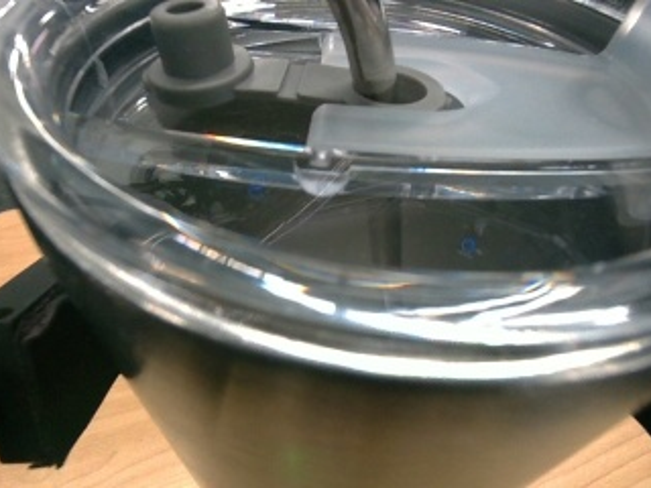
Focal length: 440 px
Of the spot at [5, 230] and the spot at [149, 456], which is a longer way from the camera? Use a full sentence.
Ranking the spot at [5, 230] and the spot at [149, 456] by depth, the farther comes out as the spot at [5, 230].
Guess how far the spot at [155, 462] is from the lens. Use a full sentence.
From where the picture was taken, the spot at [155, 462] is about 27.0 cm away.
Given 20 cm, is the spot at [135, 464] nearer the camera than that? (yes/no)
no
For this image, determine the depth of the spot at [110, 466]. Use a full sentence.
In this image, the depth of the spot at [110, 466] is roughly 26.7 cm.
Guess how far the spot at [94, 458] is from the lens. Use a full sentence.
The spot at [94, 458] has a depth from the camera of 27.0 cm.
